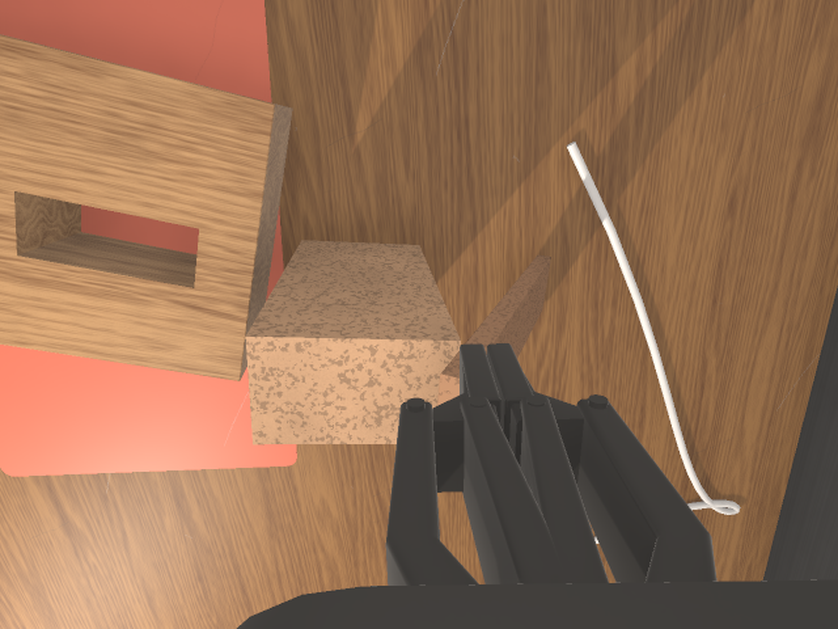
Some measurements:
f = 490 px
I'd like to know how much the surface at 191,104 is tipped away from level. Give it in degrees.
0
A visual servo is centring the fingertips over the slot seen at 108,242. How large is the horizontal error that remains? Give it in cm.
18
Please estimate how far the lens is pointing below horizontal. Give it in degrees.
68
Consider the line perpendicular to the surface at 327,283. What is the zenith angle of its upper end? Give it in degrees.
90
